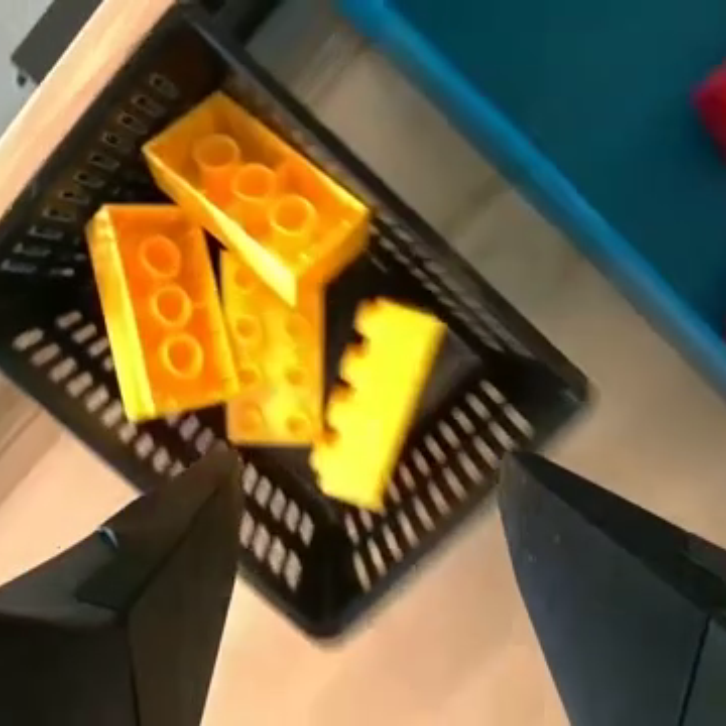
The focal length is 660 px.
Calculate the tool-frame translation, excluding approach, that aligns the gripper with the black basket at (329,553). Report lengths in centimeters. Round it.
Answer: 1 left and 8 down
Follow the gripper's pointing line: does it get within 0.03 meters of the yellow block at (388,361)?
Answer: yes
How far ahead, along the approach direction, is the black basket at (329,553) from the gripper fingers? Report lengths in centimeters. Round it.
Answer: 9
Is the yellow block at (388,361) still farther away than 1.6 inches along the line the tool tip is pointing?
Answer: yes
